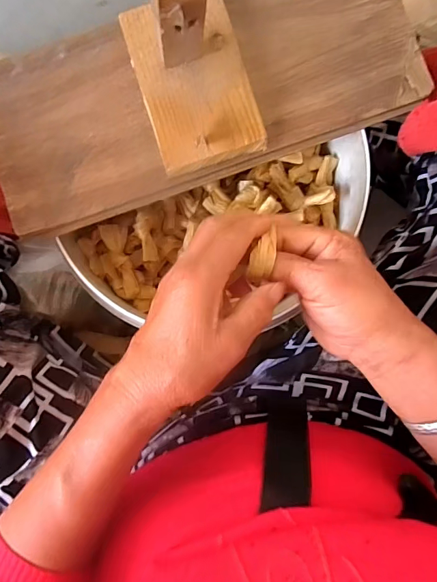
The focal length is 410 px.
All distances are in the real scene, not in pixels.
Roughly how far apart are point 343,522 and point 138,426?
0.430ft

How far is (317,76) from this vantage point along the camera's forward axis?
368 millimetres

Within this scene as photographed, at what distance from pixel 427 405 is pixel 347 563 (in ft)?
0.366

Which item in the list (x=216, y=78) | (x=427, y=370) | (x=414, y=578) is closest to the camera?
(x=414, y=578)

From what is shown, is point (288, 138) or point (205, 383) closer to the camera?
point (205, 383)

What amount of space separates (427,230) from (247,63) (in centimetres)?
21.3

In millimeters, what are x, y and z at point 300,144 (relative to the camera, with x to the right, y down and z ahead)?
(73, -131, 370)

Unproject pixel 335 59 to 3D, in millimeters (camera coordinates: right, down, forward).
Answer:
(105, -207, 371)

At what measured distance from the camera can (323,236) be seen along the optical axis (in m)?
0.290

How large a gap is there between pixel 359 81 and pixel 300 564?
1.222ft

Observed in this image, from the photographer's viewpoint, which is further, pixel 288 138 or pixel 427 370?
pixel 288 138

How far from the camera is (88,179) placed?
361 mm

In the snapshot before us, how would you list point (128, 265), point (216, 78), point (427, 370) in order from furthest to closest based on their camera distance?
point (128, 265)
point (216, 78)
point (427, 370)

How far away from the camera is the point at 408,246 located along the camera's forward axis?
0.361 meters

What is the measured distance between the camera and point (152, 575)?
24.7cm

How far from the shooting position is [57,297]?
441mm

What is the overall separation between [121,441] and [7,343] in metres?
0.181

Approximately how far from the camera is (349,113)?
0.368 meters

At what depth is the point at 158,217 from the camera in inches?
17.05

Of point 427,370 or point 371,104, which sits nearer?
point 427,370

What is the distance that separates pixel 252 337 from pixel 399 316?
93 mm

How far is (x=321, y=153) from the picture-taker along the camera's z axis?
469mm

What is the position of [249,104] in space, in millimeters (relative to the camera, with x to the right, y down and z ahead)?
(26, -157, 346)
